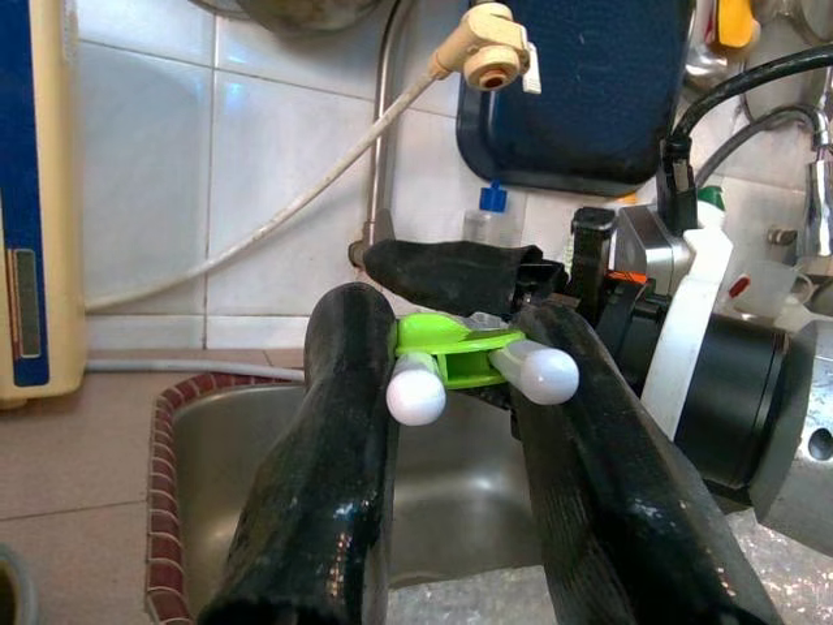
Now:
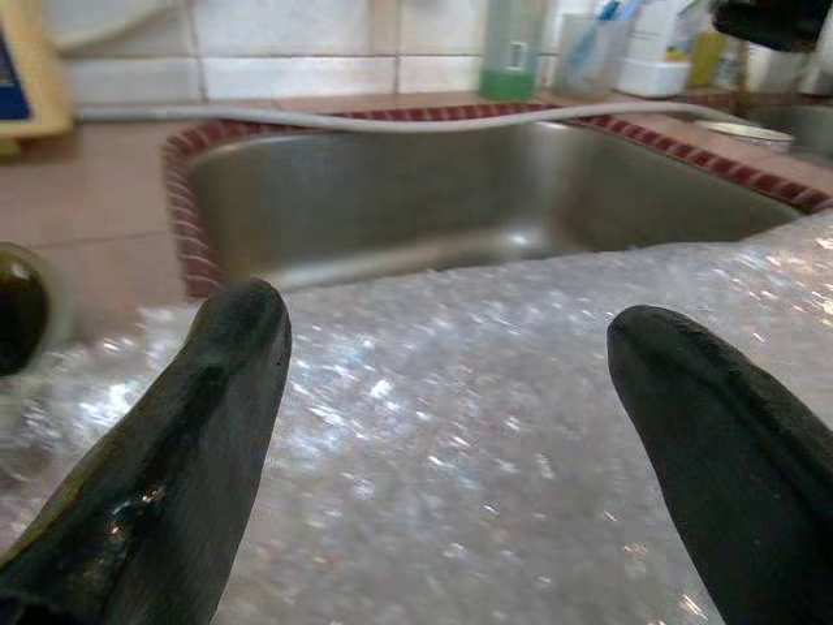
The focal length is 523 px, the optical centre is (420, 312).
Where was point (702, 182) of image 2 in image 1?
hidden
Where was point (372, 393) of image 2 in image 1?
out of view
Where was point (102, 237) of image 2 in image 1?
[80, 507]
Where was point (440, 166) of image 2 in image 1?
hidden
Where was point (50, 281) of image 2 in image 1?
[21, 584]
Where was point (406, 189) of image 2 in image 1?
hidden
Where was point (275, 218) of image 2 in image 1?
[249, 461]
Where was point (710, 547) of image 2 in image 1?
on the gripper
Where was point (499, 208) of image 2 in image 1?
[465, 453]
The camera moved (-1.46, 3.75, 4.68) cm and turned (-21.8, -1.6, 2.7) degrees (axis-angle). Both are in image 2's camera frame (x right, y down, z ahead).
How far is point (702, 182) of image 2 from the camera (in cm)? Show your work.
Same point in image 1: hidden, so can't triangulate
Estimated depth ≈ 43.3 cm
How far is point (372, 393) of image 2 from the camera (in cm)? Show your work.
Same point in image 1: out of view, so can't triangulate
Estimated depth ≈ 12.7 cm
